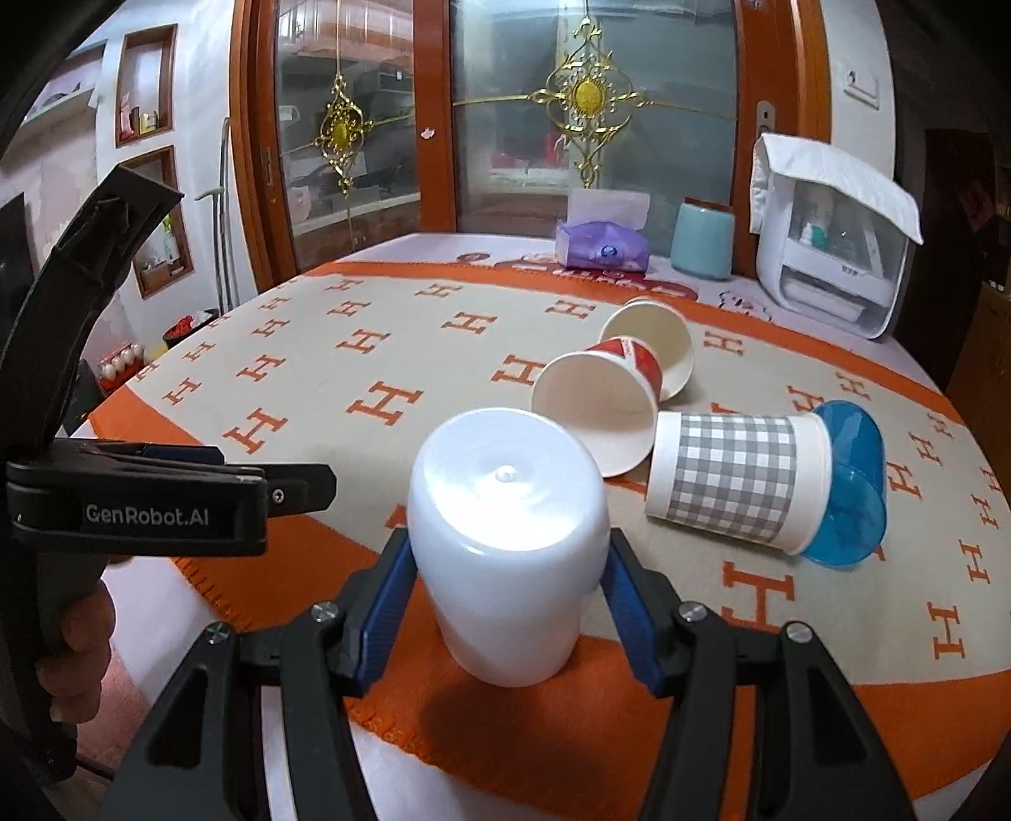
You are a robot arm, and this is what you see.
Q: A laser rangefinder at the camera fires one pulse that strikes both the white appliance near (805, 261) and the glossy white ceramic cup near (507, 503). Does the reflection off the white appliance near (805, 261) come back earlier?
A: No.
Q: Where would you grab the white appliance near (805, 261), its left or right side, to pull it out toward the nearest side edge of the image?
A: Right.
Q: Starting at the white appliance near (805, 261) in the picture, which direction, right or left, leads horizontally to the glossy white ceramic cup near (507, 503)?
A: Left.
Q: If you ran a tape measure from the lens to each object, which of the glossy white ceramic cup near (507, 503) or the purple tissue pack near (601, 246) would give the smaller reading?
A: The glossy white ceramic cup.
